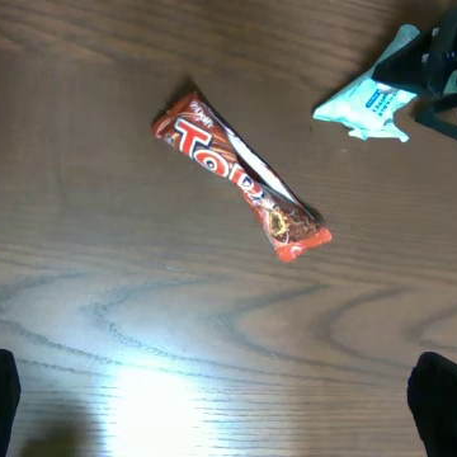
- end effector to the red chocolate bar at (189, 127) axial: 256 millimetres
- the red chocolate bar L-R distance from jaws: left: 17 millimetres
